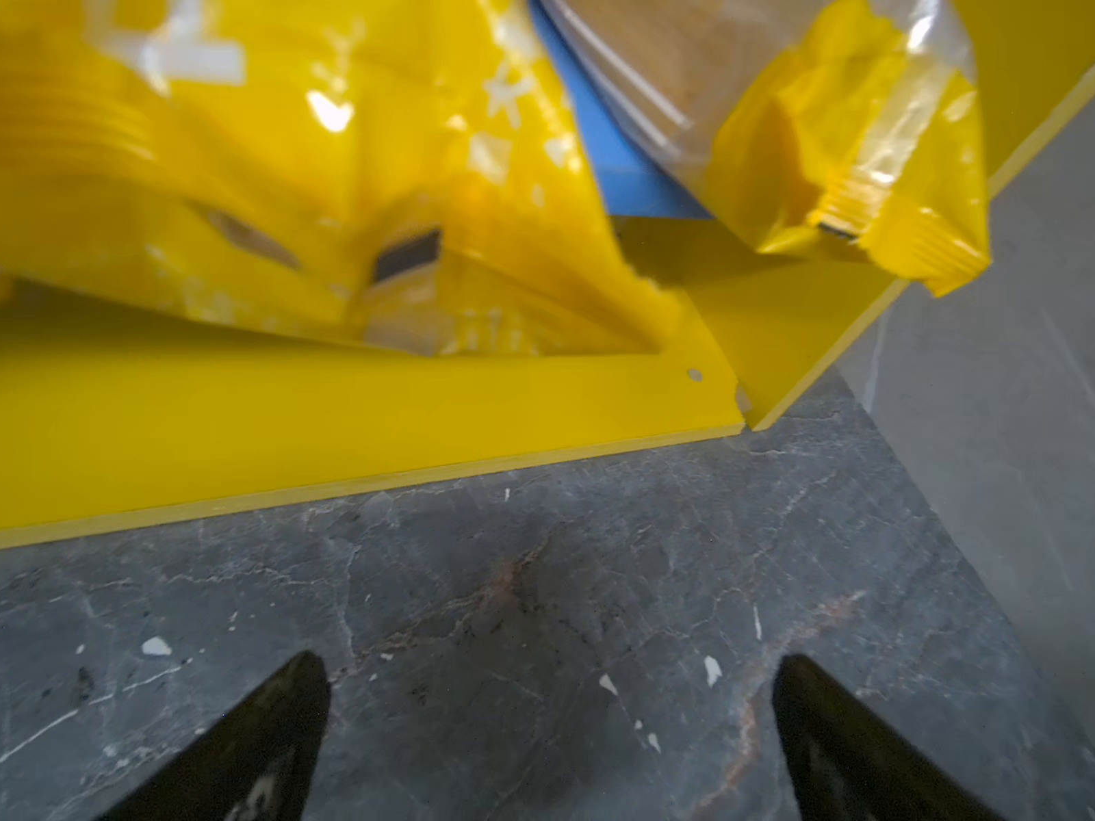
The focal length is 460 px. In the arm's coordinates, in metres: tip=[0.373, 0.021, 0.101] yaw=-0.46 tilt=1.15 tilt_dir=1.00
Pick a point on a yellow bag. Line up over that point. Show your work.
Yellow bag: at (871, 179)
Where the gripper would land: (493, 729)
Error right in the picture ≈ 0.059 m
Error up in the picture ≈ 0.083 m
Picture right, in the arm's axes = (cos(yaw), sin(yaw)) = (cos(-0.46), sin(-0.46)) = (0.896, -0.444)
Picture up, in the arm's axes = (-sin(yaw), cos(yaw)) = (0.444, 0.896)
Move = error right * picture right + error up * picture up = 0.059 * (0.896, -0.444) + 0.083 * (0.444, 0.896) = (0.090, 0.048) m
New position = tip + move = (0.373, 0.021) + (0.090, 0.048) = (0.463, 0.069) m
Length of the move = sqrt(0.090^2 + 0.048^2) = 0.102 m
Lined up already (within 0.02 m)? 0.102 >= 0.02, so no
